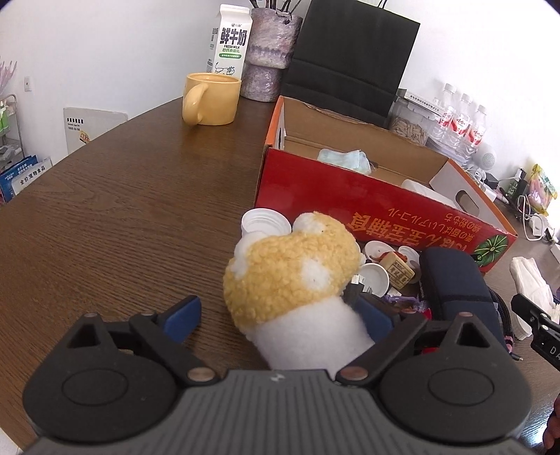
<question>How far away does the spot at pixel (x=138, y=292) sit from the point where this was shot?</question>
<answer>Its depth is about 16 cm.</answer>
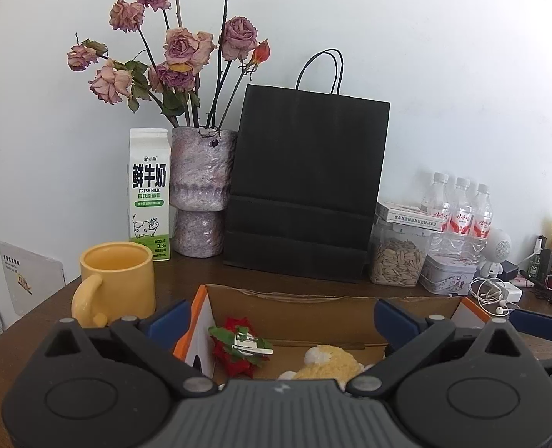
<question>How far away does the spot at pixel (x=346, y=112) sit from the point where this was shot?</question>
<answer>Its depth is about 45 cm.</answer>
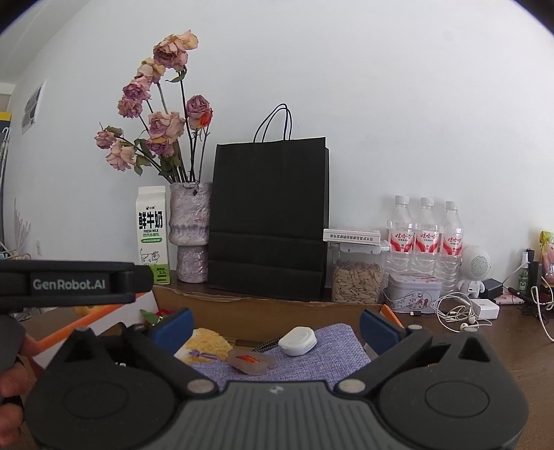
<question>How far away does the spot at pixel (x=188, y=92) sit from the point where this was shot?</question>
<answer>Its depth is about 64 cm.</answer>
